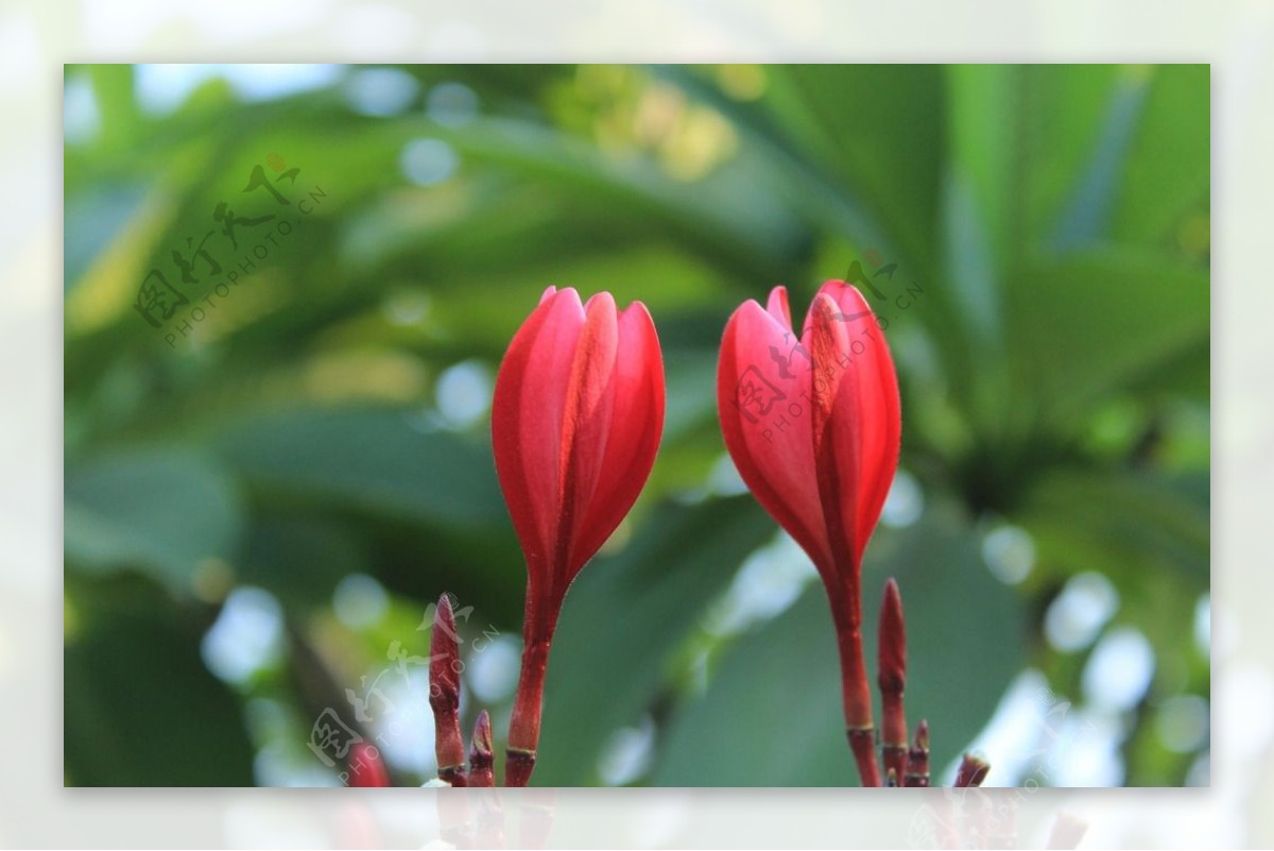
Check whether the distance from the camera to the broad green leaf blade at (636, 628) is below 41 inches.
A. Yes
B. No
A.
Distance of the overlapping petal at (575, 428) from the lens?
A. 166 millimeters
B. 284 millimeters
B.
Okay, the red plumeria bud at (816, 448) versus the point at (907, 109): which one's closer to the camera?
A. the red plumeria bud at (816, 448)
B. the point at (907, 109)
A.
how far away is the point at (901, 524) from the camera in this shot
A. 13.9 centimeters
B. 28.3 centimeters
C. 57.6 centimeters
C.
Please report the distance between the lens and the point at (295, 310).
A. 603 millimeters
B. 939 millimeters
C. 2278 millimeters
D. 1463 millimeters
A.
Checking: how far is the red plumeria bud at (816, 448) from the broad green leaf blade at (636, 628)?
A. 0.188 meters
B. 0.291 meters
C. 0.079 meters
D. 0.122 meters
B.
